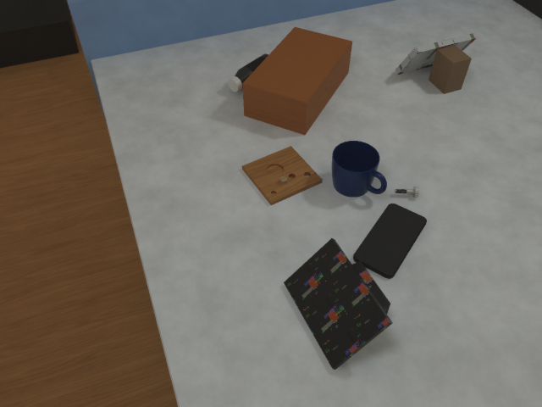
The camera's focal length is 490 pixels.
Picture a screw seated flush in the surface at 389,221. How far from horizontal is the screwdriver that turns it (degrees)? 90
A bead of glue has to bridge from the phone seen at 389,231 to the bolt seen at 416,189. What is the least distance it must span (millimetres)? 23
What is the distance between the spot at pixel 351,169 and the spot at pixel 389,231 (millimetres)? 156
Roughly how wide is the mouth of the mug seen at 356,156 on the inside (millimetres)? 77
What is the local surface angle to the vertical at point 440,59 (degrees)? 1
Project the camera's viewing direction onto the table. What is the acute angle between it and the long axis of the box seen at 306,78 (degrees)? 27
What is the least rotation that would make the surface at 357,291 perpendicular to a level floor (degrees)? 49
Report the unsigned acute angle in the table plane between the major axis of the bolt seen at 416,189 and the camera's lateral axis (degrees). 3
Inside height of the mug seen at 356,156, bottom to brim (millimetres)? 62
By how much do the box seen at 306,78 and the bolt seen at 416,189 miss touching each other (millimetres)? 216
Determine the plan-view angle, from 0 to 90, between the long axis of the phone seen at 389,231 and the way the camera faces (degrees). 35
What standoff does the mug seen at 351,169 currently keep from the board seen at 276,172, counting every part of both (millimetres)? 18
